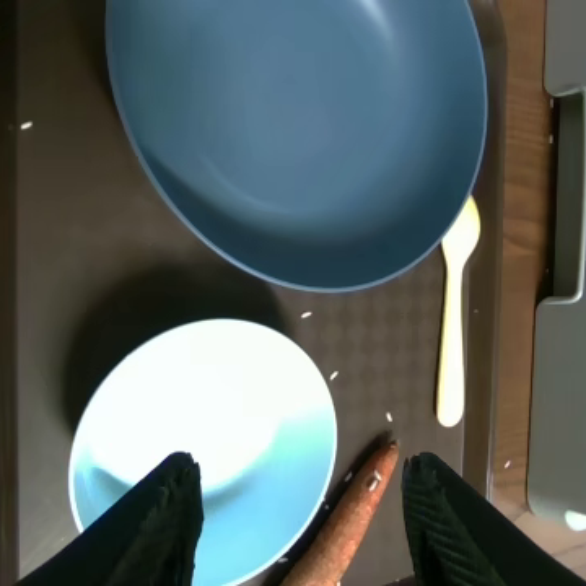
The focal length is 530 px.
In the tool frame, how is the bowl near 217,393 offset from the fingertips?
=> left: 0.042 metres, down: 0.094 metres, forward: 0.152 metres
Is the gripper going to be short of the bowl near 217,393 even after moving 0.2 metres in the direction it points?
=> no
